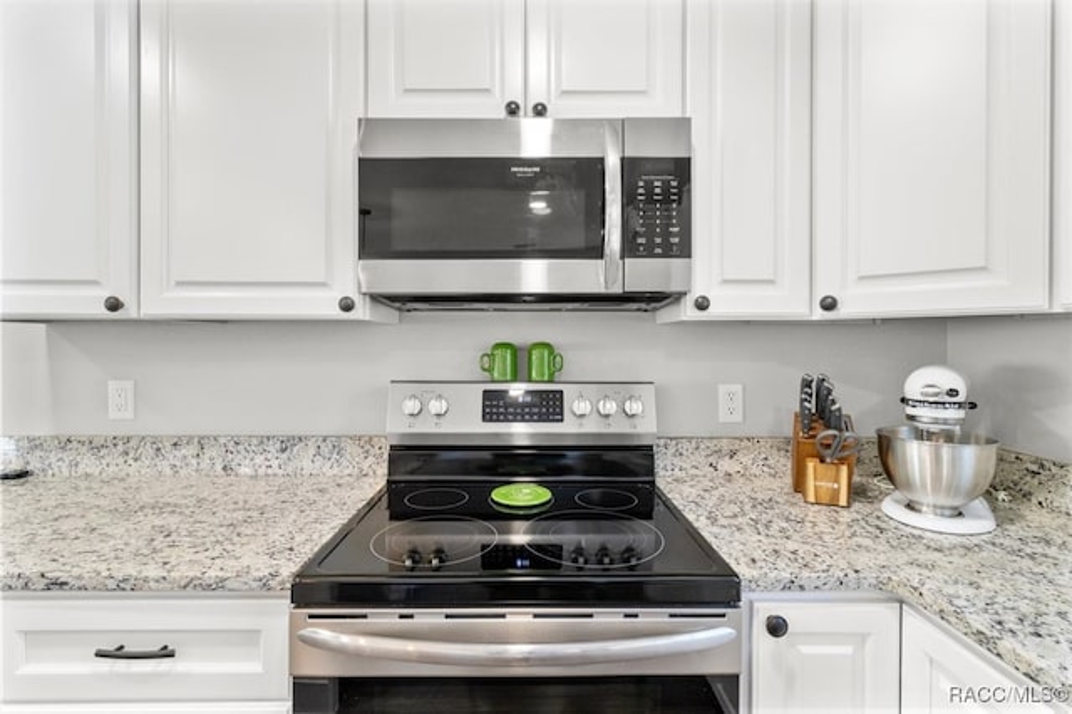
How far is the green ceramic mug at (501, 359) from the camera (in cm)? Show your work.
Edge pixels: (499, 341), (499, 381)
True size ≈ 11.6 cm
Size in pixels = 381 − 341 = 40 px
Focal length ≈ 510 px
Distance = focal length × true size / size in pixels = 510 × 11.6 / 40 = 147.9 cm
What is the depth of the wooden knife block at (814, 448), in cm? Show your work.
Edge pixels: (817, 420), (817, 504)
True size ≈ 20.4 cm
Size in pixels = 504 − 420 = 84 px
Distance = focal length × true size / size in pixels = 510 × 20.4 / 84 = 123.9 cm
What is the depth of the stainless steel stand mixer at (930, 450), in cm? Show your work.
Edge pixels: (936, 365), (936, 532)
True size ≈ 36.4 cm
Size in pixels = 532 − 365 = 167 px
Distance = focal length × true size / size in pixels = 510 × 36.4 / 167 = 111.2 cm
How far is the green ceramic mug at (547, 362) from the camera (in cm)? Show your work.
Edge pixels: (545, 341), (545, 382)
True size ≈ 11.9 cm
Size in pixels = 382 − 341 = 41 px
Distance = focal length × true size / size in pixels = 510 × 11.9 / 41 = 148.0 cm
